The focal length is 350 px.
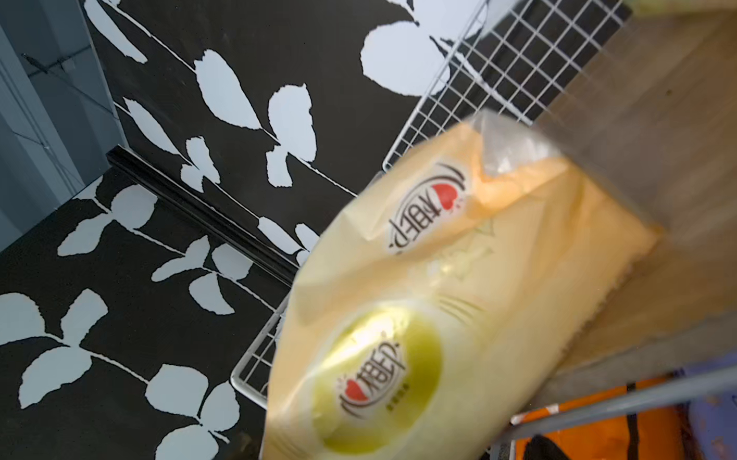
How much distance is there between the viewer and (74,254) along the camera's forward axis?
2.054 feet

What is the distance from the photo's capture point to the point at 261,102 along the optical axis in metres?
0.443

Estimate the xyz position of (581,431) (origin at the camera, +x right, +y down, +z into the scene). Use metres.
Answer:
(0.109, 0.096, 0.169)

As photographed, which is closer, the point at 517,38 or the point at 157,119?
the point at 517,38

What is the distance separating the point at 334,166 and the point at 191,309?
0.393 metres

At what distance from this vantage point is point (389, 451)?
0.254ft

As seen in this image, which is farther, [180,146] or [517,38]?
[180,146]

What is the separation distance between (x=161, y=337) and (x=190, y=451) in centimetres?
18.1

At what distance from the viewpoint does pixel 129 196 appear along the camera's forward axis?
0.697m

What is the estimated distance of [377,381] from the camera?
0.076 meters

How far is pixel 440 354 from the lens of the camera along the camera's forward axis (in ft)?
0.241

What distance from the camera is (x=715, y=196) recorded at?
7.1 cm

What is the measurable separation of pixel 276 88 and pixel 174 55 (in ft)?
0.509

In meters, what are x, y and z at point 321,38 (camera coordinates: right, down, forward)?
(-0.044, -0.170, 0.347)

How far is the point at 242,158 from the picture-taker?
547 mm

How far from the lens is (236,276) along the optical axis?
0.694 meters

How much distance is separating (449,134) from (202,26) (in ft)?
1.385

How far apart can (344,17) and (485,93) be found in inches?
5.53

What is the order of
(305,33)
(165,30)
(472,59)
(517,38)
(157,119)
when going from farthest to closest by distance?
(157,119), (165,30), (305,33), (472,59), (517,38)

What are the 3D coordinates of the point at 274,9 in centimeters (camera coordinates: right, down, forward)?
(-8.9, -19.6, 35.1)

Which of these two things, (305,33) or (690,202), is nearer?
(690,202)

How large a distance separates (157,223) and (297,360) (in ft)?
2.353

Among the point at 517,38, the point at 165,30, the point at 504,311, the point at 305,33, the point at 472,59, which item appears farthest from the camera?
the point at 165,30
